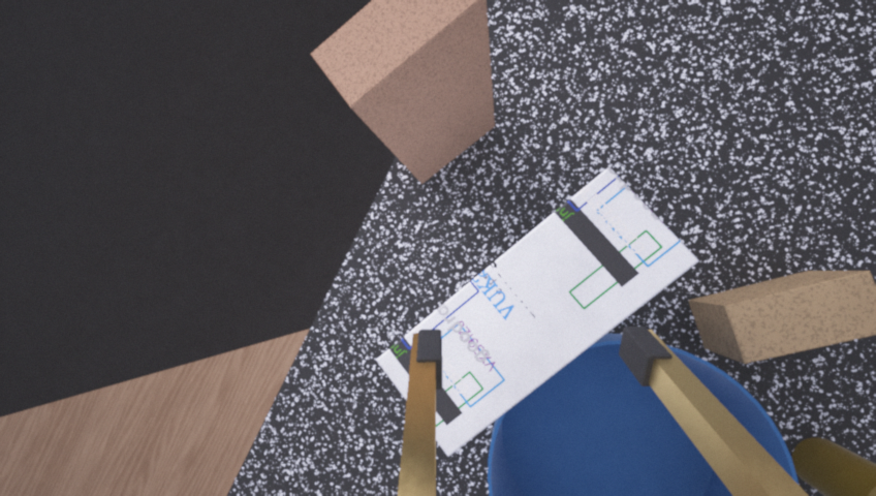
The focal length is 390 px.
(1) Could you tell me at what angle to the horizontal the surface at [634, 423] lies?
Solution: 0 deg
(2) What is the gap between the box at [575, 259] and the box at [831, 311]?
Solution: 7.3 cm
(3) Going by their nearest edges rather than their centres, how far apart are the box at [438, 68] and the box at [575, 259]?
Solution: 9.9 cm
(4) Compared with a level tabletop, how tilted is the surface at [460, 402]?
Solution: 0 deg
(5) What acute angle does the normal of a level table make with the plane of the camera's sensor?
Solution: 80 deg
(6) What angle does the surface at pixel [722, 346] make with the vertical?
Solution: 0 deg
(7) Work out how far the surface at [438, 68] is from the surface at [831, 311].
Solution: 28.8 cm
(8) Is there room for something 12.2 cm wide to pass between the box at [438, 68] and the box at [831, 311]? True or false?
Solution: true
